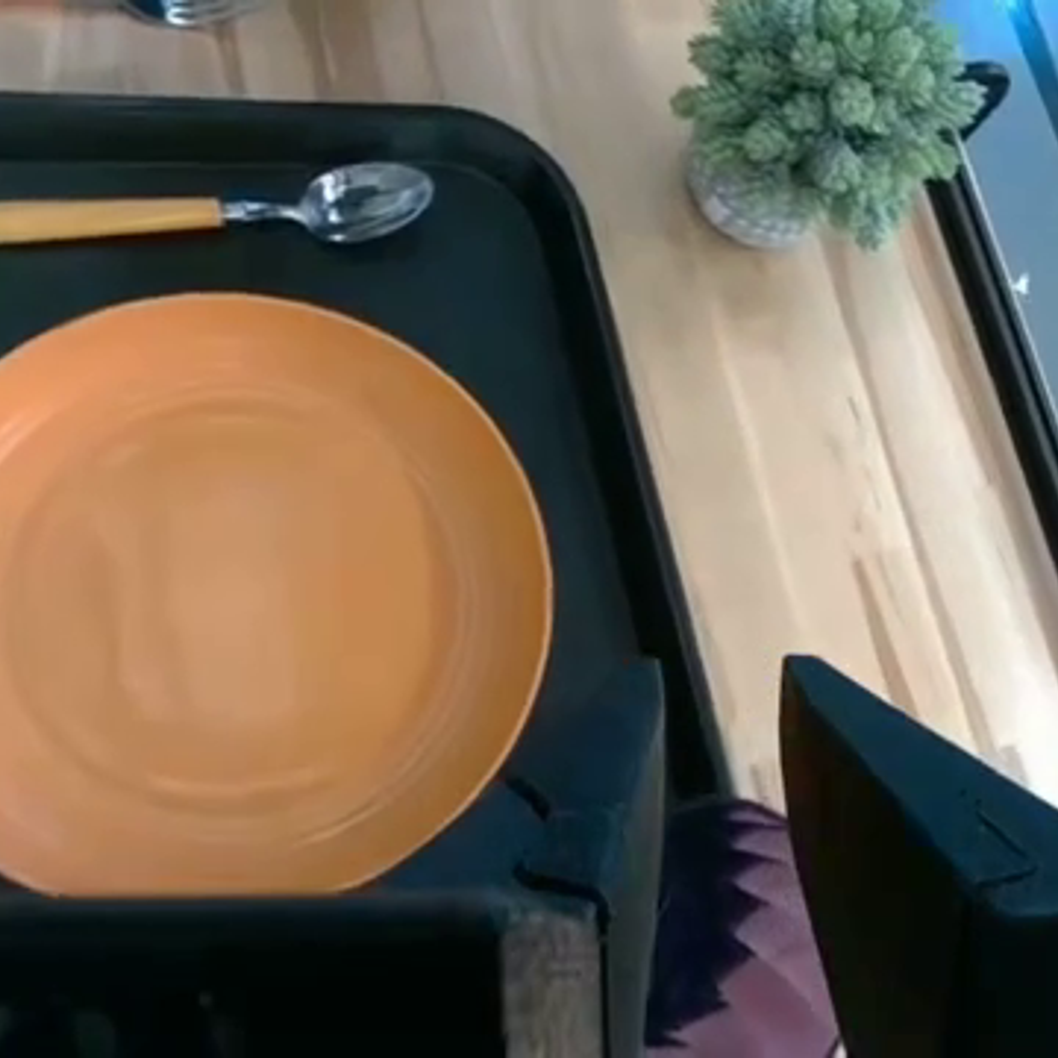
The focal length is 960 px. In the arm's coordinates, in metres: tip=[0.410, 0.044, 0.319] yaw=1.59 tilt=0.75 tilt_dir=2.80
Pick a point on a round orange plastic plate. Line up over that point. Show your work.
Round orange plastic plate: at (201, 589)
Spot straight below the gripper: (424, 814)
Offset right in the picture ≈ -0.098 m
Offset up in the picture ≈ 0.087 m
Picture right, in the arm's axes = (cos(yaw), sin(yaw)) = (cos(1.59), sin(1.59)) = (-0.019, 1.000)
Picture up, in the arm's axes = (-sin(yaw), cos(yaw)) = (-1.000, -0.019)
Move = offset right × picture right + offset up × picture up = -0.098 × (-0.019, 1.000) + 0.087 × (-1.000, -0.019) = (-0.085, -0.100) m
New position = tip + move = (0.410, 0.044) + (-0.085, -0.100) = (0.325, -0.056) m
Distance to move = √((-0.085)² + (-0.100)²) = 0.131 m
Lined up before the move (within 0.02 m)? 0.131 ≥ 0.02, so no
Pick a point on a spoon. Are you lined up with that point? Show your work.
Spoon: at (365, 201)
Spot straight below the gripper: (424, 814)
Offset right in the picture ≈ -0.053 m
Offset up in the picture ≈ 0.285 m
Picture right, in the arm's axes = (cos(yaw), sin(yaw)) = (cos(1.59), sin(1.59)) = (-0.019, 1.000)
Picture up, in the arm's axes = (-sin(yaw), cos(yaw)) = (-1.000, -0.019)
Move = offset right × picture right + offset up × picture up = -0.053 × (-0.019, 1.000) + 0.285 × (-1.000, -0.019) = (-0.284, -0.058) m
New position = tip + move = (0.410, 0.044) + (-0.284, -0.058) = (0.126, -0.014) m
Distance to move = √((-0.284)² + (-0.058)²) = 0.290 m
Lined up (within 0.02 m)? 0.290 ≥ 0.02, so no
